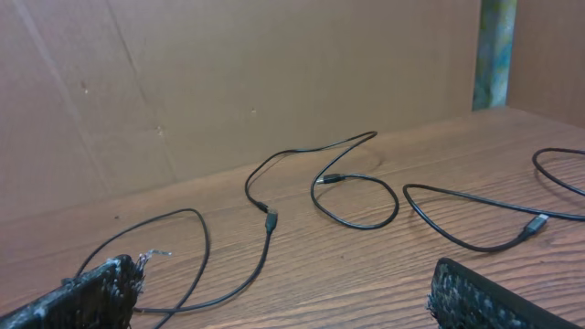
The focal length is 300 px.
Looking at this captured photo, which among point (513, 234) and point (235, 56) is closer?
point (513, 234)

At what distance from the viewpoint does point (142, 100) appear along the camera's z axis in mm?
564

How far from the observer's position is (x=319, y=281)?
1.058 feet

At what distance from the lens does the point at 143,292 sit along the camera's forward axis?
35.9 centimetres

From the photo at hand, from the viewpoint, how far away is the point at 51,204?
0.627 m

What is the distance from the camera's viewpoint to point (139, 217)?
53.1 centimetres

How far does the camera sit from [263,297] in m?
0.317

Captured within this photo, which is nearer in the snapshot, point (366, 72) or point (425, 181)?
point (425, 181)

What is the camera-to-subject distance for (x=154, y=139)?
0.597 m

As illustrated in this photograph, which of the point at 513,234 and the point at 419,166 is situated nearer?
the point at 513,234

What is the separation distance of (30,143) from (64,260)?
10.74 inches

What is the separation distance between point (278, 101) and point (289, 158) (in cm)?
12.0

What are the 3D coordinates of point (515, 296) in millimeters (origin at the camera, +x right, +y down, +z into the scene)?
(53, 31, 69)

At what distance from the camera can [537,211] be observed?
13.63 inches

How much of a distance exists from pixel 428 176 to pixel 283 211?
0.231 meters

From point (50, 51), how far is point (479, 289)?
680mm

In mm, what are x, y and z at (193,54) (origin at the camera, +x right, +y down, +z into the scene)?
(-177, -199, 542)
